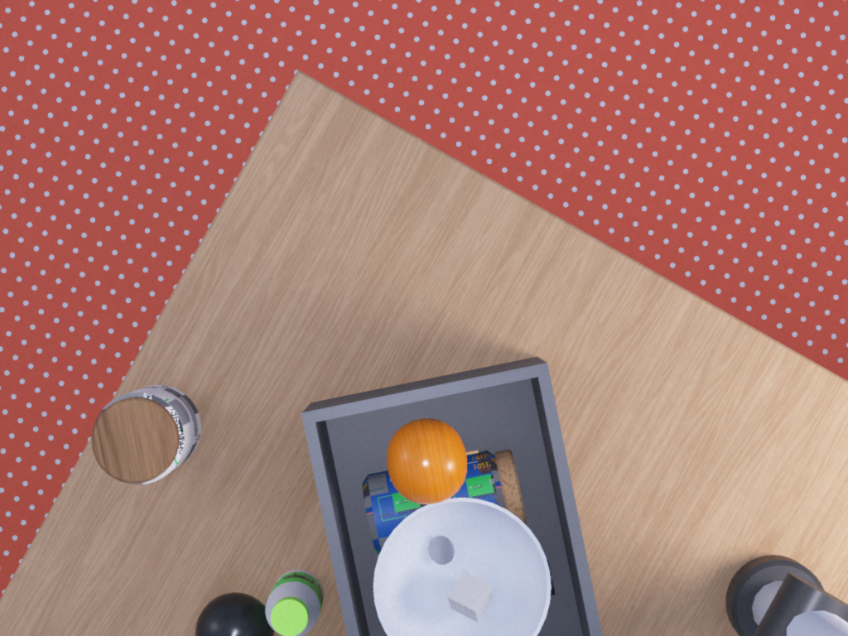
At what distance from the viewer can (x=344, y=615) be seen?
1370 mm

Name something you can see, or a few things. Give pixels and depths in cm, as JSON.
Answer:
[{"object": "jar", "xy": [146, 434], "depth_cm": 135.6}, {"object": "bowl", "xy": [479, 554], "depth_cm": 142.1}]

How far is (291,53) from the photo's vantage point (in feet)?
7.607

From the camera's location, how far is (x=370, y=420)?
1485mm

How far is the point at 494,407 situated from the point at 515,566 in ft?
0.478

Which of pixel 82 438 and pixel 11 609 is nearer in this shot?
pixel 11 609

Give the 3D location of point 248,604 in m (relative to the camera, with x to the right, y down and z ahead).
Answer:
(-0.148, 0.240, 1.442)

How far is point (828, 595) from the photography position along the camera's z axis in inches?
53.79

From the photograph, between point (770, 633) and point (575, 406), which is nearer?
point (770, 633)

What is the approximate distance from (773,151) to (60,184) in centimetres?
96.4

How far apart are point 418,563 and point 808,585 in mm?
315

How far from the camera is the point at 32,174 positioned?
2321 millimetres

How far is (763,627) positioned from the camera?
4.478ft

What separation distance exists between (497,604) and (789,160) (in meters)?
1.098

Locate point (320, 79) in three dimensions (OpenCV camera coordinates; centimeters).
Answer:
(-14.0, -32.1, 231.9)

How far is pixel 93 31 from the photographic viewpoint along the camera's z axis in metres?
2.318

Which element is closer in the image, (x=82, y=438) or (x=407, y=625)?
(x=407, y=625)

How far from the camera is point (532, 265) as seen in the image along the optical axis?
4.873ft
